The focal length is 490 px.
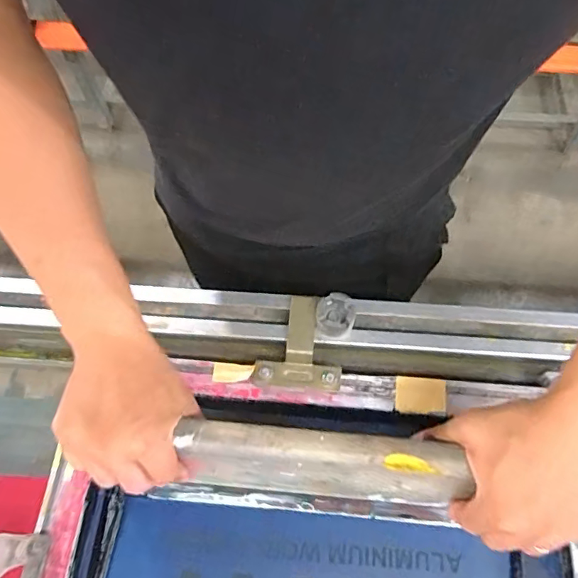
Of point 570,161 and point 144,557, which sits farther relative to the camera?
point 570,161

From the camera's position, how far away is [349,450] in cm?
36.9

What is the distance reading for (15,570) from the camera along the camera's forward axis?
1.321ft

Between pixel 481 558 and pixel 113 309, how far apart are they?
383 mm

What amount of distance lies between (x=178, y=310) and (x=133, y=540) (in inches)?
9.01

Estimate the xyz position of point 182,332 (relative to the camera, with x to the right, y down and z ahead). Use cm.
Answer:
(-10.9, 4.5, 50.5)

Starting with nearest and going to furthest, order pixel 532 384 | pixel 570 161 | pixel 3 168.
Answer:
pixel 3 168 < pixel 532 384 < pixel 570 161

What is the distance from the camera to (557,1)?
20.4cm

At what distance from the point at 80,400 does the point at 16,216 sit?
0.439ft

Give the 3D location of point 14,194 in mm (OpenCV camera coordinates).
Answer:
(-180, -62, 324)

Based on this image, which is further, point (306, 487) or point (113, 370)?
point (306, 487)

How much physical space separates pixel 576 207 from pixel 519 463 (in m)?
1.471

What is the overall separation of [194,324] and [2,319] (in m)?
0.229

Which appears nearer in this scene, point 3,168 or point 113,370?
point 3,168

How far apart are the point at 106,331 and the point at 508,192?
1484 mm

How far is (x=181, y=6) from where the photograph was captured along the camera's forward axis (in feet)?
0.713

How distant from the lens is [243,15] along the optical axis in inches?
8.44

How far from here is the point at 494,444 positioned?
0.339 m

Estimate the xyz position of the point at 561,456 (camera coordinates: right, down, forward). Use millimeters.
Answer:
(177, 108, 320)

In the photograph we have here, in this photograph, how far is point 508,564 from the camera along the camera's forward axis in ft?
1.430

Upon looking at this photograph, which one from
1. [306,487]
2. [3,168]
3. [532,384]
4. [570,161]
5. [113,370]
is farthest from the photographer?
[570,161]

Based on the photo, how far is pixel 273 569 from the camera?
1.438ft

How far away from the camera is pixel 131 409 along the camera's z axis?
348mm
